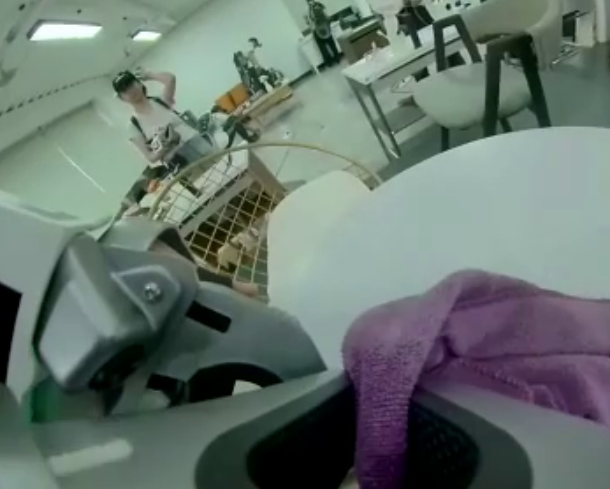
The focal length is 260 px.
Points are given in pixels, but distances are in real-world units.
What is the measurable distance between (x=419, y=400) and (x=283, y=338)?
0.058 m

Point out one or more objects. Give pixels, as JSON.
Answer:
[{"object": "purple cloth", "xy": [566, 347]}]

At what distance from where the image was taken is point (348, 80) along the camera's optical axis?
137.7 centimetres

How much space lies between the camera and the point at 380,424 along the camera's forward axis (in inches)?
3.20

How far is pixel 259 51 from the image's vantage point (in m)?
4.373

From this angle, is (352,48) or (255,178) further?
(352,48)

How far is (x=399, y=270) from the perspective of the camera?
8.49 inches

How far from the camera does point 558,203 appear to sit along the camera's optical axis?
0.147 m

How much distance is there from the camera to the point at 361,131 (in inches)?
93.11

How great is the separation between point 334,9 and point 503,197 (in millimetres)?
5608

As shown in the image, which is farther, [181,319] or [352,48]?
[352,48]

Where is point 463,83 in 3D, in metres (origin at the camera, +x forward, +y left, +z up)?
(0.722, -0.517, 0.566)

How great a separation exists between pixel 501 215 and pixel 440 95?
2.675 ft

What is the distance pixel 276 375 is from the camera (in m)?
0.106

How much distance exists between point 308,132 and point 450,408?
3320 mm

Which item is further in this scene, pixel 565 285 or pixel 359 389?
pixel 565 285

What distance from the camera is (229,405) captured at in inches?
2.99

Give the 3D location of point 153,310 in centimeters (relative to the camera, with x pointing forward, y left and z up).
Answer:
(8.1, 4.8, -2.0)
